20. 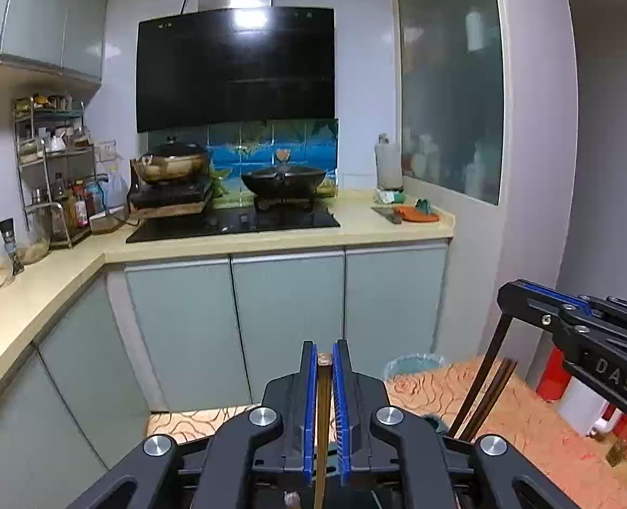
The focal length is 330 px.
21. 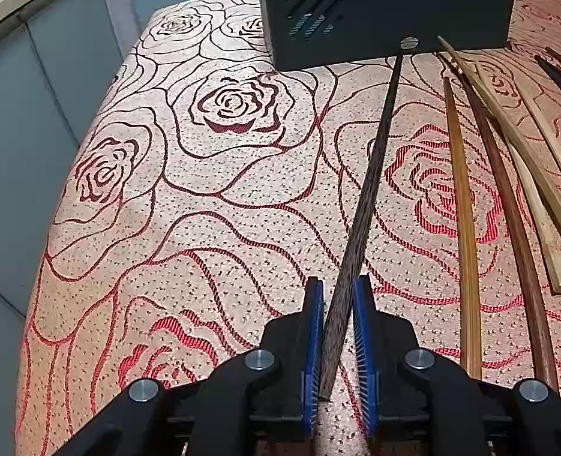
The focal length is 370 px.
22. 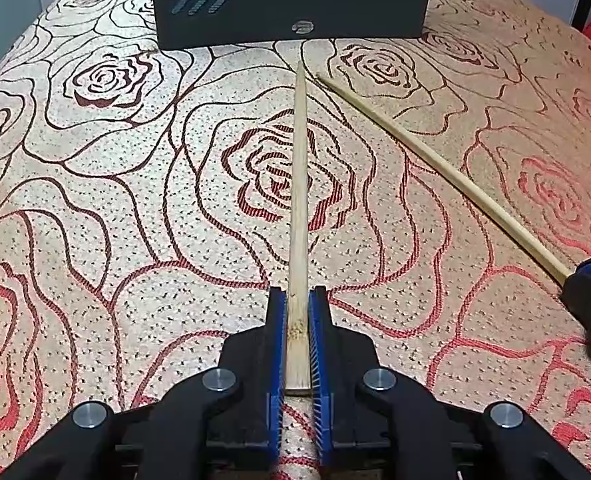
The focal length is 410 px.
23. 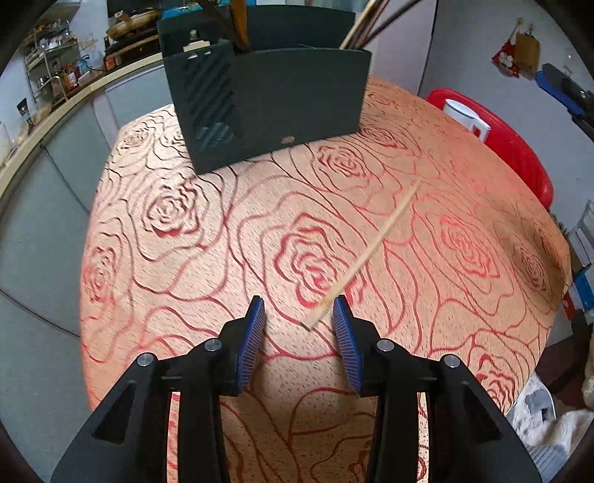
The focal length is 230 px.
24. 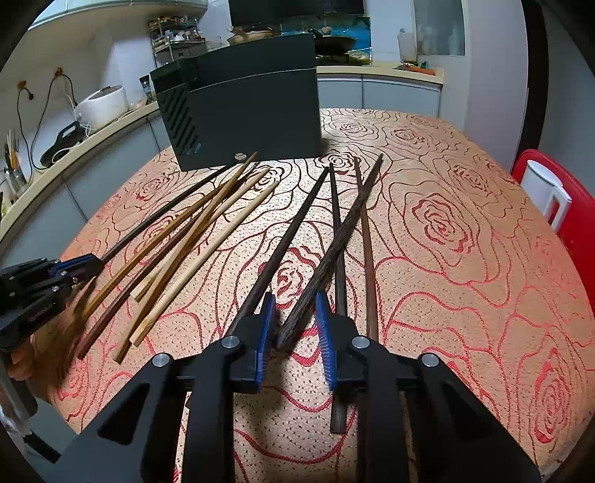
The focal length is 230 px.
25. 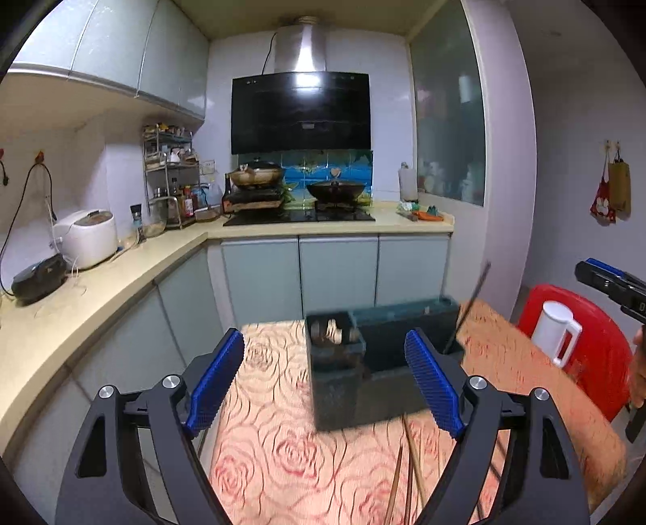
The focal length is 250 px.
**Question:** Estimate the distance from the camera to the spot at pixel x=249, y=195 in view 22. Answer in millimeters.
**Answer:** Maybe 166 mm.

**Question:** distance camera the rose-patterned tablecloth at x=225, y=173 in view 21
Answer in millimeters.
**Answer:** Looks like 184 mm.

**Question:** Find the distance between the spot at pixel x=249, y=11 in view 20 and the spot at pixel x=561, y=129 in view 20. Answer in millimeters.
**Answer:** Straight line: 1239 mm.

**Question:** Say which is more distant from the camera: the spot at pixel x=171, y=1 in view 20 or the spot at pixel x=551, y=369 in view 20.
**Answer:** It would be the spot at pixel x=171, y=1 in view 20.

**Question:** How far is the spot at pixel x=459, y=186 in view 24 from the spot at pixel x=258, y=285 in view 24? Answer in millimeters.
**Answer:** Around 238 mm.

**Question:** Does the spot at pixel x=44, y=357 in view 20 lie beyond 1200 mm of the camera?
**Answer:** No

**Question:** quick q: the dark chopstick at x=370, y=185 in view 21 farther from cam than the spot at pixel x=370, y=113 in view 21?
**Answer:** No

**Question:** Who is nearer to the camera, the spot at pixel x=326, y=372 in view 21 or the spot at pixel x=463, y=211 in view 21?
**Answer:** I'd say the spot at pixel x=326, y=372 in view 21.

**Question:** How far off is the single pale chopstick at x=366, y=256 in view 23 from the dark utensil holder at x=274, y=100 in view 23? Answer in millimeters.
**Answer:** It's about 162 mm.

